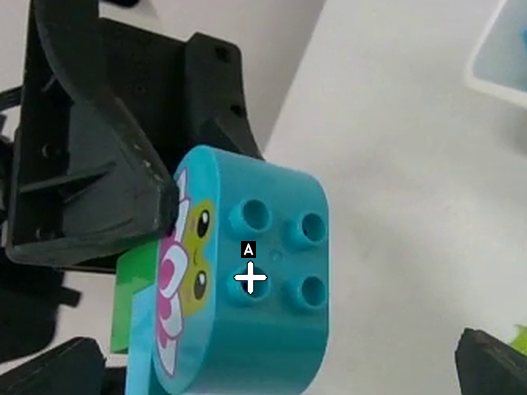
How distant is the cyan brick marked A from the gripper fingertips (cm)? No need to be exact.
2
